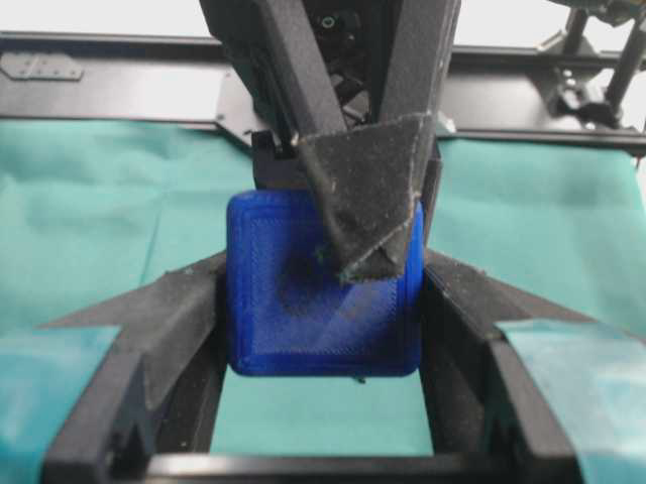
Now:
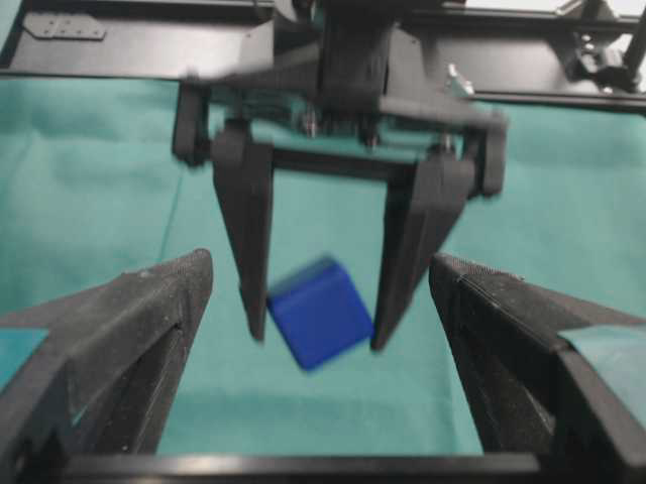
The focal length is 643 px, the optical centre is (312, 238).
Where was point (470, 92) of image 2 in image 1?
[453, 130]
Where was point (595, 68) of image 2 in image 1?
[577, 103]
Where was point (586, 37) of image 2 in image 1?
[568, 73]
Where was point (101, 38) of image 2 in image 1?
[78, 79]
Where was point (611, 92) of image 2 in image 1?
[594, 128]
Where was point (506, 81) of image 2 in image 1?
[488, 118]
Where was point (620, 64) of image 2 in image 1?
[602, 99]
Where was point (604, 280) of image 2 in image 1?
hidden
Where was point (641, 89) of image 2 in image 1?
[624, 124]
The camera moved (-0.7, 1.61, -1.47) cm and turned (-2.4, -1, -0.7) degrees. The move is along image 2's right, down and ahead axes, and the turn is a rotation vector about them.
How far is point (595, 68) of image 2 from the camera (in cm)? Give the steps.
Same point in image 1: (577, 103)
Lens distortion: small
Without the rotation = (577, 103) rotated by (2.4, 1, 0.7) degrees = (595, 77)
Parallax in y = 77 - 68 = 9 px, too small to triangulate
Estimated depth ≈ 73.4 cm
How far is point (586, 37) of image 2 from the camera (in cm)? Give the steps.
Same point in image 1: (568, 73)
Lens distortion: small
Without the rotation = (568, 73) rotated by (2.4, 1, 0.7) degrees = (586, 46)
Parallax in y = 46 - 37 = 9 px, too small to triangulate
Estimated depth ≈ 78.2 cm
